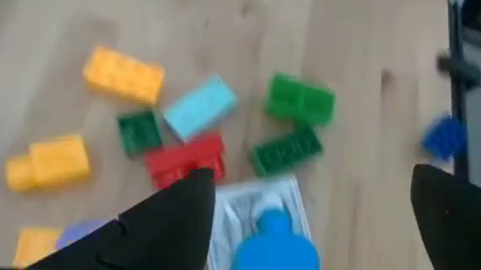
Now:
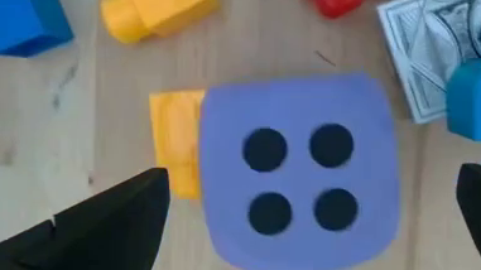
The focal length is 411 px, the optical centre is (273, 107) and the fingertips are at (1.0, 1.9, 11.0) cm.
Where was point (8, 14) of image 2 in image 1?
out of view
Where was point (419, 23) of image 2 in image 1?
[220, 208]
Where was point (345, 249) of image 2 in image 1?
out of view
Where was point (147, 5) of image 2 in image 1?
[41, 167]
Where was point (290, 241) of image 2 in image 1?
out of view
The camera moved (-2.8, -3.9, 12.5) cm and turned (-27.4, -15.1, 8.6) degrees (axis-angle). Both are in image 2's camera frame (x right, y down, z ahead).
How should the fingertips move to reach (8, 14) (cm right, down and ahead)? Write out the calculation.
Same point in image 1: out of view, so can't triangulate
Estimated depth ≈ 20.1 cm
Right of the camera = (x − centre x) × depth / focal length = (8 − 273) × 20.1 / 411 = -13.0 cm
Down from the camera = (y − centre y) × depth / focal length = (14 − 107) × 20.1 / 411 = -4.5 cm
Offset = (right, down, depth) − fingertips = (-13.0, -4.5, 20.1) − (1.0, 1.9, 11.0) = (-14.0, -6.4, 9.1) cm
Would closing now pinch that exact spot? no
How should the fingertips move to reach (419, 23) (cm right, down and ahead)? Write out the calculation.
Same point in image 1: (220, 208)
Lens distortion: small
Corrected for the turn = (220, 208) rotated by (27.4, 15.1, -8.6) degrees = (331, 6)
Parallax in x = 331 − 419 = -88 px
Pixels from centre = 331 − 273 = 58 px
Depth = (focal length × move right − pixels from centre × move ahead) / parallax = (411 × (-2.8) − 58 × 12.5) / (-88) = (-1150.8 − 725) / (-88) = -1875.8 / (-88) = 21.3 cm
Right of the camera = (x − centre x) × depth / focal length = (419 − 273) × 21.3 / 411 = 7.6 cm
Down from the camera = (y − centre y) × depth / focal length = (23 − 107) × 21.3 / 411 = -4.4 cm
Offset = (right, down, depth) − fingertips = (7.6, -4.4, 21.3) − (1.0, 1.9, 11.0) = (6.6, -6.3, 10.3) cm
Would closing now pinch that exact spot? no
